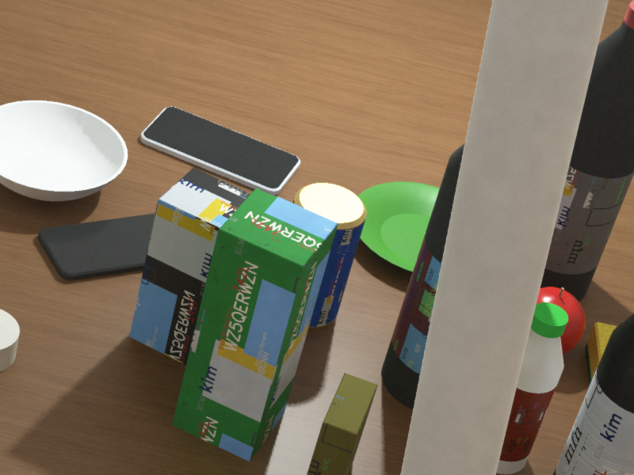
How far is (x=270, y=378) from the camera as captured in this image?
145.5cm

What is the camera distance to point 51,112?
179.6cm

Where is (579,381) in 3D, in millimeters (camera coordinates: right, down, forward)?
(243, 134, 1691)

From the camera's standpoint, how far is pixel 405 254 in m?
1.783

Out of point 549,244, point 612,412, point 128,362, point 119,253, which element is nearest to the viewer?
point 549,244

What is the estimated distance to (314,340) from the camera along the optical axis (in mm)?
1654

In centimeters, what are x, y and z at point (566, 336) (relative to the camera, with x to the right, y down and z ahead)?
(22.9, 9.1, 167.6)

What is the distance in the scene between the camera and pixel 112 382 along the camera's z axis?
154.9cm

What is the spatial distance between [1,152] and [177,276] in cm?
30.9

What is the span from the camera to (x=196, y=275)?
1533 millimetres

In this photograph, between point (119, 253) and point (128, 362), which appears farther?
point (119, 253)

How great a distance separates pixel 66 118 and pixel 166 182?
0.117 meters

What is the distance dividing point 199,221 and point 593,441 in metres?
0.367

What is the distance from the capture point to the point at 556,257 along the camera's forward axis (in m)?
1.743

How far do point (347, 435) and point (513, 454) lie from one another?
0.620 ft

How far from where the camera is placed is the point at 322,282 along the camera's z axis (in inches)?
64.15

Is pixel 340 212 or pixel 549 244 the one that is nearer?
pixel 549 244
